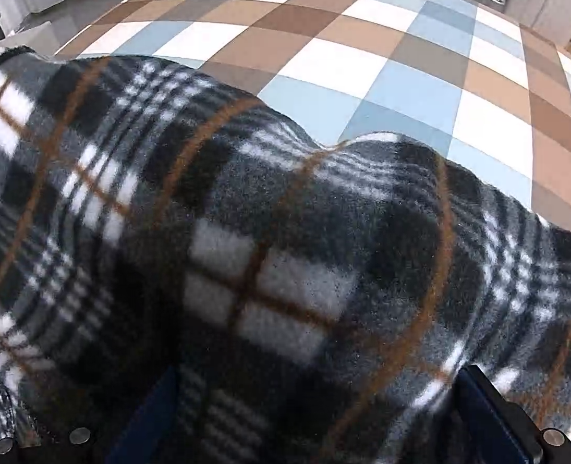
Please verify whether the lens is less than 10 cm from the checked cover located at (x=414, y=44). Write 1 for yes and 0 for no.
0
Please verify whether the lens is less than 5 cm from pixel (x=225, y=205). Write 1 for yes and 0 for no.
0
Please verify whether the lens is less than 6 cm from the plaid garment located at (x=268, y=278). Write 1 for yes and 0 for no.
0
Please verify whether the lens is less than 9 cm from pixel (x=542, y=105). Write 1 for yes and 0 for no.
0
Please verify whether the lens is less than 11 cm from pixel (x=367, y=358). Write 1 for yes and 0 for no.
1
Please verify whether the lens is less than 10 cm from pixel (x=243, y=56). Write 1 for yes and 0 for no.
0
